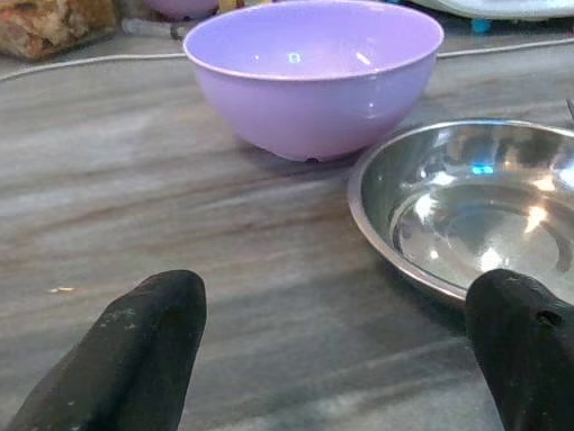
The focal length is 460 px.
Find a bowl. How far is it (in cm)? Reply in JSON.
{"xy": [334, 53], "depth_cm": 29.7}
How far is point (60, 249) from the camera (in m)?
0.22
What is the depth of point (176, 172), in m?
0.27
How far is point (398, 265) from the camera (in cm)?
15.9
